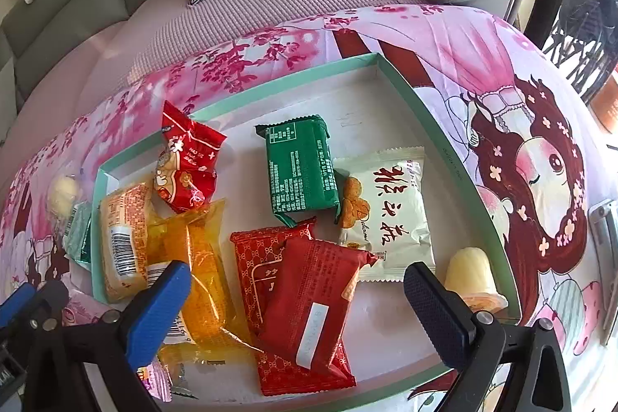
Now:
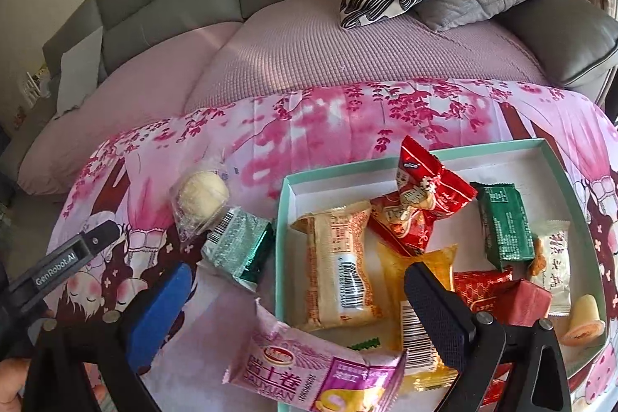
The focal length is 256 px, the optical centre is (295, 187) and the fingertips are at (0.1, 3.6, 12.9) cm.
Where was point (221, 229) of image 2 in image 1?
[70, 223]
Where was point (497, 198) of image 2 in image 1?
[280, 137]
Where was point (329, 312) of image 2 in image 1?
[114, 281]
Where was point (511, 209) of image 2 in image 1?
[299, 147]
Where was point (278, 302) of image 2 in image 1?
[94, 278]
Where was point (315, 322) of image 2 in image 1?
[111, 291]
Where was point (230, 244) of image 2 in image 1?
[73, 234]
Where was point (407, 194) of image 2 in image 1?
[160, 159]
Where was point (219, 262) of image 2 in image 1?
[68, 251]
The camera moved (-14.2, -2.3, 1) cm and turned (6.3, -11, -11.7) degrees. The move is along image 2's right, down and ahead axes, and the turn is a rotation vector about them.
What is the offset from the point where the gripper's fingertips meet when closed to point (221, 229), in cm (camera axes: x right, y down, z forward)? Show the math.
Match in image 1: (70, 223)
Lens distortion: too large to triangulate
Depth ≈ 22.9 cm
Right of the camera ≈ -6.9 cm
Down from the camera ≈ 3.9 cm
Offset = (right, down, depth) − fingertips = (-6.9, 3.9, 22.9) − (0.1, 3.6, 12.9) = (-7.0, 0.3, 10.0) cm
Would the fingertips close on that exact spot? no
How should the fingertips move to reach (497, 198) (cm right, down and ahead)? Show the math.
Match in image 1: (280, 137)
Lens distortion: too large to triangulate
Depth ≈ 16.7 cm
Right of the camera ≈ 17.1 cm
Down from the camera ≈ 0.9 cm
Offset = (right, down, depth) − fingertips = (17.1, 0.9, 16.7) − (0.1, 3.6, 12.9) = (17.0, -2.7, 3.8) cm
Would the fingertips close on that exact spot? no
